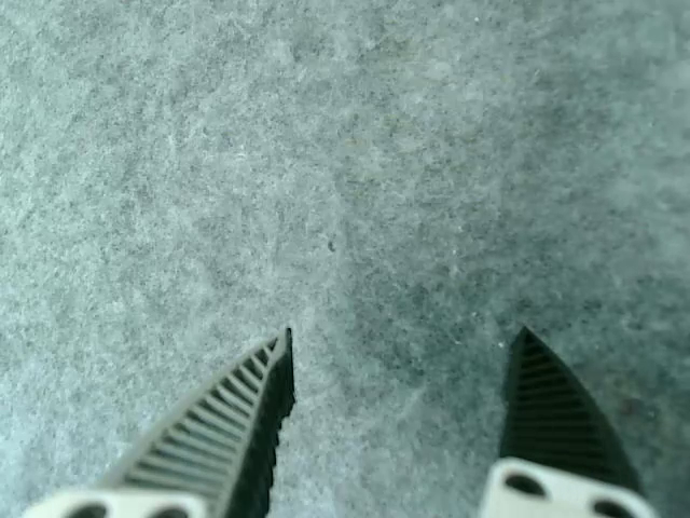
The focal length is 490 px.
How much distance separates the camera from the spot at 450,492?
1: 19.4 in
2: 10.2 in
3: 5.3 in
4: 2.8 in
3
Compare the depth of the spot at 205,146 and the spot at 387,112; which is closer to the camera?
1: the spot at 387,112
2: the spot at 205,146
1
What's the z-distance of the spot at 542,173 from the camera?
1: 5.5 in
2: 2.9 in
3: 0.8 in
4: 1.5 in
1
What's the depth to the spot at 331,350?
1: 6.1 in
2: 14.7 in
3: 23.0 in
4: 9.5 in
1
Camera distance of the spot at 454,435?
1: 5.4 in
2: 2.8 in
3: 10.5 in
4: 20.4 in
1
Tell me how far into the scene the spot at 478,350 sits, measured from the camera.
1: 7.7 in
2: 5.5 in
2
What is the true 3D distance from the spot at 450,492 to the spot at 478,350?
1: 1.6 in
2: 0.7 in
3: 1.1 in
1
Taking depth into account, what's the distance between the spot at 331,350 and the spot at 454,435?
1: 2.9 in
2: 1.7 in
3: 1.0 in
2
